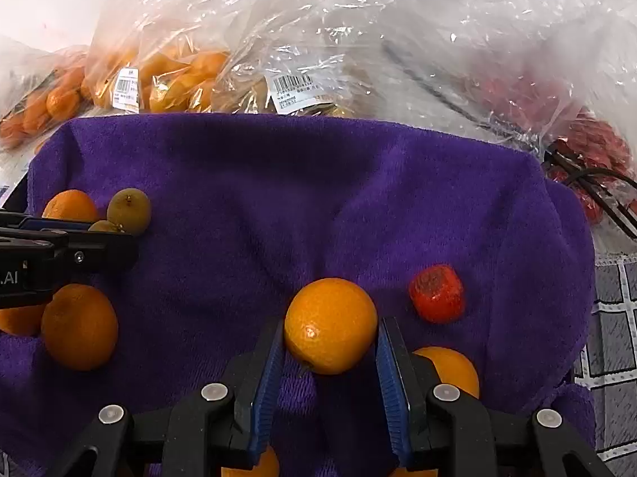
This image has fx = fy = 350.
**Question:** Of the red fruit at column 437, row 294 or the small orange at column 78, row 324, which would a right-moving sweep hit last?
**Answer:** the red fruit

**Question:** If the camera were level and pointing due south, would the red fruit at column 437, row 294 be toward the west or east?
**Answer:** west

